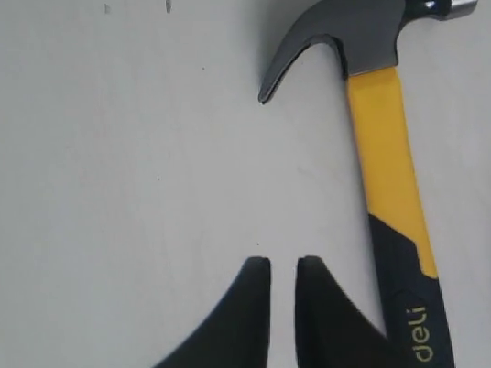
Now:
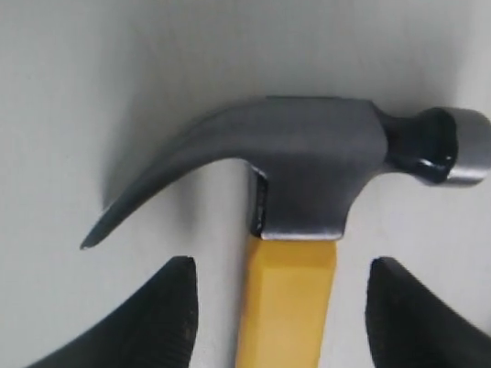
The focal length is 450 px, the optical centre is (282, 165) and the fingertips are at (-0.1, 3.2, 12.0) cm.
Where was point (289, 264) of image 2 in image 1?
[369, 85]
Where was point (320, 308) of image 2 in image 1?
[398, 108]
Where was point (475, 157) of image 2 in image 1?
out of view
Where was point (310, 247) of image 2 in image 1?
[379, 73]
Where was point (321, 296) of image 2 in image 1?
[397, 100]
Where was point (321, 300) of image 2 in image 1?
[397, 103]
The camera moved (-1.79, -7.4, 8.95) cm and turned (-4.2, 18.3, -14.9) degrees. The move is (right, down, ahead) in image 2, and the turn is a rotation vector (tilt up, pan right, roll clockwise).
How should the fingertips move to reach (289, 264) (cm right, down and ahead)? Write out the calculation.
In image 1: (369, 85)
Lens distortion: small
Corrected for the turn = (369, 85) rotated by (4.2, -18.3, 14.9) degrees = (248, 59)
Shift in y = 59 - 264 = -205 px
Pixels from centre = 59 - 165 = -106 px
Depth = (focal length * move down - pixels from centre * move ahead) / shift = (450 * (-7.4) - (-106) * 8.95) / (-205) = (-3330 - (-948.7)) / (-205) = -2381.3 / (-205) = 11.6 cm
Right of the camera = (x - centre x) * depth / focal length = (289 - 282) * 11.6 / 450 = 0.2 cm
Down from the camera = (y - centre y) * depth / focal length = (264 - 165) * 11.6 / 450 = 2.6 cm
Offset = (right, down, depth) - fingertips = (0.2, 2.6, 11.6) - (-0.1, 3.2, 12.0) = (0.3, -0.6, -0.4) cm
Would the fingertips close on that exact spot? yes
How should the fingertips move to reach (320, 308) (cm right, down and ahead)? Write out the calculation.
In image 1: (398, 108)
Lens distortion: small
Corrected for the turn = (398, 108) rotated by (4.2, -18.3, 14.9) degrees = (268, 89)
Shift in y = 89 - 308 = -219 px
Pixels from centre = 89 - 165 = -76 px
Depth = (focal length * move down - pixels from centre * move ahead) / shift = (450 * (-7.4) - (-76) * 8.95) / (-219) = (-3330 - (-680.2)) / (-219) = -2649.8 / (-219) = 12.1 cm
Right of the camera = (x - centre x) * depth / focal length = (320 - 282) * 12.1 / 450 = 1.0 cm
Down from the camera = (y - centre y) * depth / focal length = (308 - 165) * 12.1 / 450 = 3.8 cm
Offset = (right, down, depth) - fingertips = (1.0, 3.8, 12.1) - (-0.1, 3.2, 12.0) = (1.1, 0.6, 0.1) cm
Would the fingertips close on that exact spot? yes
